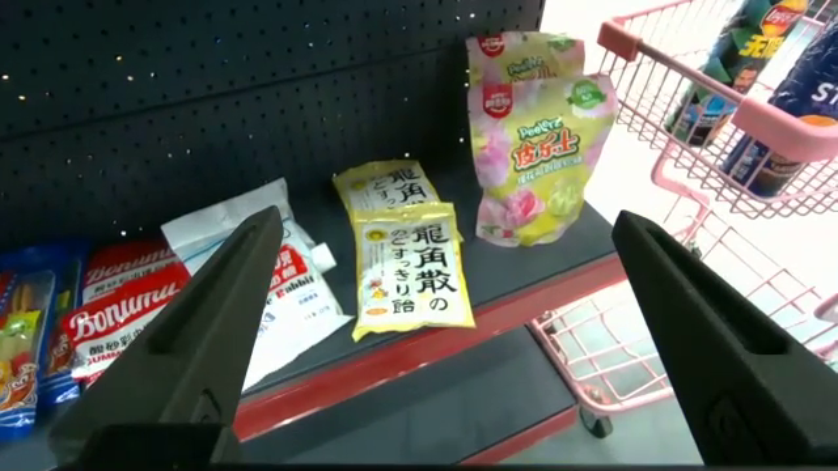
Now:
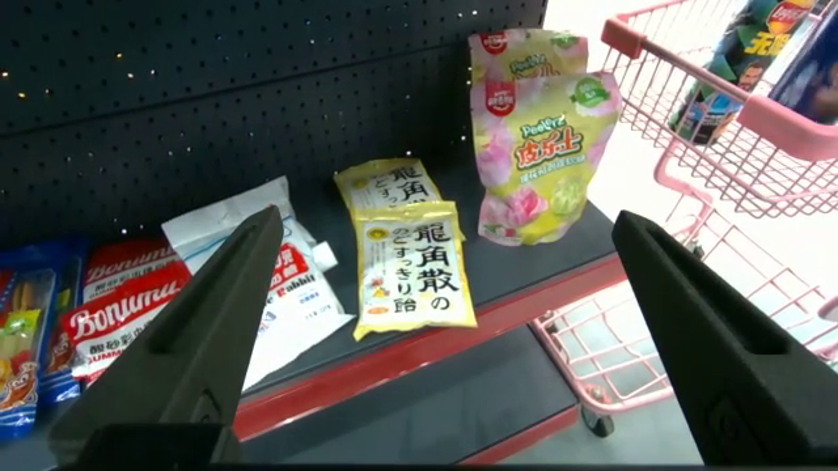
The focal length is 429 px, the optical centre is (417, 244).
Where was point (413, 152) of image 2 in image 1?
[411, 154]
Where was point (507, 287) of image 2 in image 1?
[505, 287]
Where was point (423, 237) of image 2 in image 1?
[421, 238]
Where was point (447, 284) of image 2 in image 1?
[445, 285]
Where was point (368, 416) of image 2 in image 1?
[367, 417]
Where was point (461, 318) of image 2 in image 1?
[459, 319]
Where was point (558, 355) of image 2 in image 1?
[556, 356]
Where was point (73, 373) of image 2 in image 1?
[73, 374]
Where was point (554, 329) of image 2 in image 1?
[552, 330]
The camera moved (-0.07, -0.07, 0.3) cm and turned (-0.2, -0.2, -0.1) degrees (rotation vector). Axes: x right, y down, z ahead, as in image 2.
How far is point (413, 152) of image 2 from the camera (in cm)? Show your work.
Same point in image 1: (411, 154)
Lens distortion: small
Without the rotation = (411, 154) rotated by (0.2, 0.2, 0.1) degrees = (413, 152)
Parallax in x = 413 - 413 = 0 px, too small to triangulate
Depth by eye ≈ 66.6 cm
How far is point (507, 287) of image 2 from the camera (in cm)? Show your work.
Same point in image 1: (505, 287)
Lens distortion: small
Without the rotation = (505, 287) rotated by (0.2, 0.2, 0.1) degrees = (506, 286)
Parallax in x = 506 - 507 = -1 px, too small to triangulate
Depth by eye ≈ 51.4 cm
